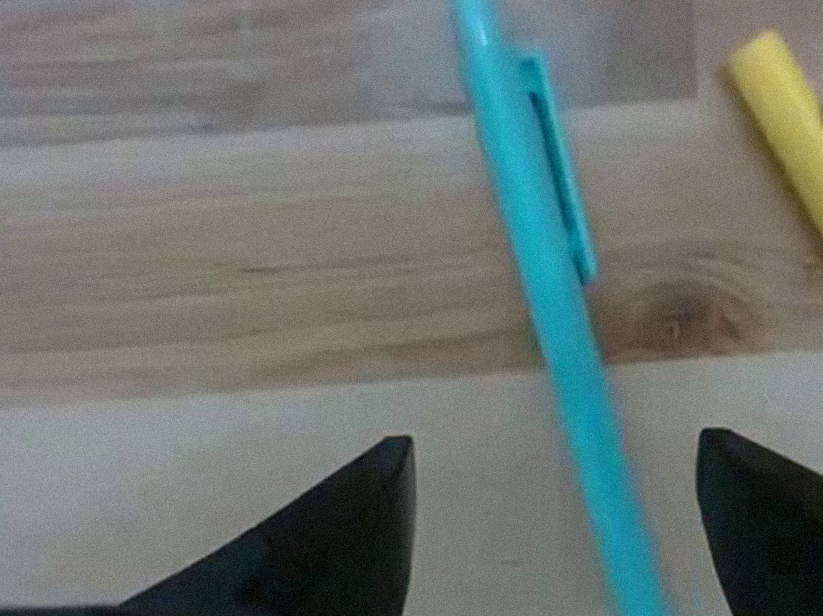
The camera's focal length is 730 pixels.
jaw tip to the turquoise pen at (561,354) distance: 21 millimetres
